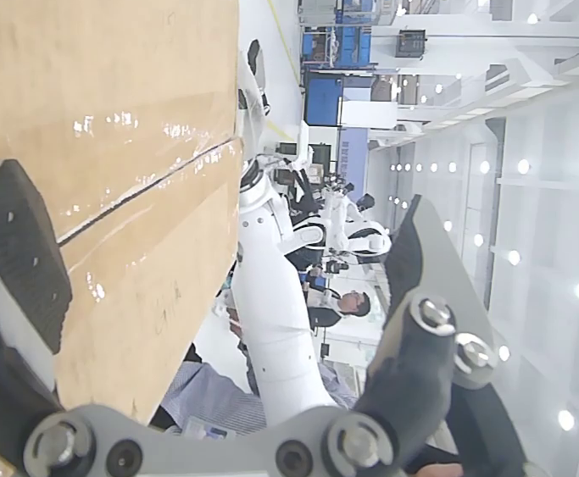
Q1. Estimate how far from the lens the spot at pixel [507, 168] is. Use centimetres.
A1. 632.6

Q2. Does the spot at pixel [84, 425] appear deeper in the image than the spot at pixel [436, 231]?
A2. No

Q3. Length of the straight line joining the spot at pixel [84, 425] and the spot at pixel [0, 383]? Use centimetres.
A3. 1.8

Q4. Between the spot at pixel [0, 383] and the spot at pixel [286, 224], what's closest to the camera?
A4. spot at pixel [0, 383]

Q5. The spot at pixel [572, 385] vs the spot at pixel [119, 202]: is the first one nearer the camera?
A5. No

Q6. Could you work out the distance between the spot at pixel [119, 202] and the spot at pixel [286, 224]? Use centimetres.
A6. 36.7

